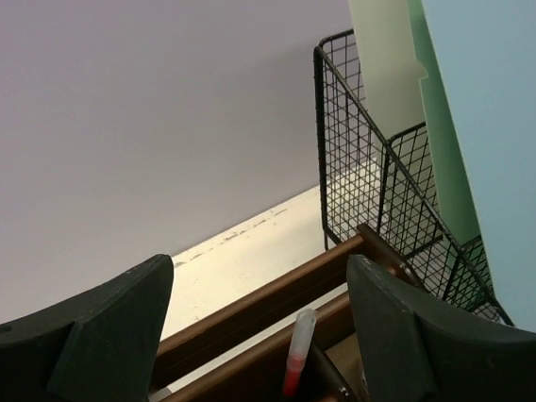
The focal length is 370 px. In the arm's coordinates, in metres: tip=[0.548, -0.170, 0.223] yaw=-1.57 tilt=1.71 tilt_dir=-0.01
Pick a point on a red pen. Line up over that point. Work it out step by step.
Red pen: pixel (295, 369)
Spot straight below the gripper: (286, 377)
Gap right in the picture ≈ 0.007 m
Gap up in the picture ≈ 0.000 m
Picture right, in the arm's axes = (cos(yaw), sin(yaw)) = (cos(-1.57), sin(-1.57)) = (0.001, -1.000)
Picture up, in the arm's axes = (-sin(yaw), cos(yaw)) = (1.000, 0.001)
Move = gap right × picture right + gap up × picture up = 0.007 × (0.001, -1.000) + 0.000 × (1.000, 0.001) = (0.000, -0.007) m
Goal = tip + move = (0.548, -0.170) + (0.000, -0.007) = (0.548, -0.177) m
Distance to move = √(0.000² + (-0.007)²) = 0.007 m
Lined up before moving (within 0.02 m)? 0.007 < 0.02, so yes
